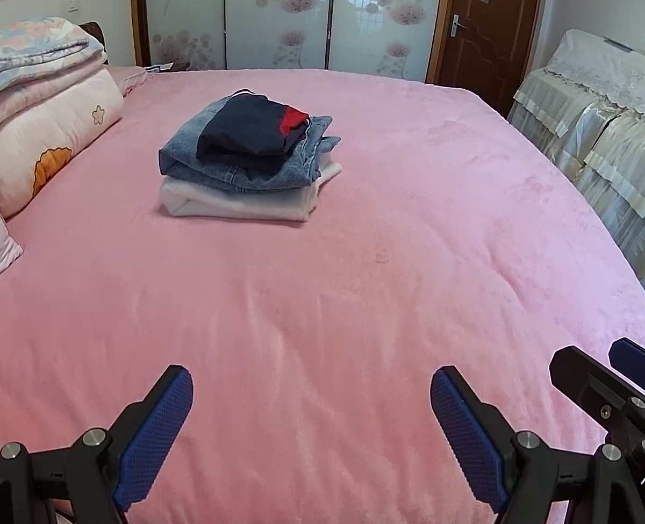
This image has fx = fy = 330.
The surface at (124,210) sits 0.527 meters from the camera.
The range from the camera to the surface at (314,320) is 0.385 meters.
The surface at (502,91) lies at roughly 2.441 meters from the camera.
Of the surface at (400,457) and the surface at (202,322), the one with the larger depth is the surface at (202,322).
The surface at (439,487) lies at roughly 0.250 meters from the camera.
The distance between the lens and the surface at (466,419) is 0.082 meters.
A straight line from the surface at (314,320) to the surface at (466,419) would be 0.308 meters long.
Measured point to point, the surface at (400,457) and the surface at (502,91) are 3.230 meters apart.
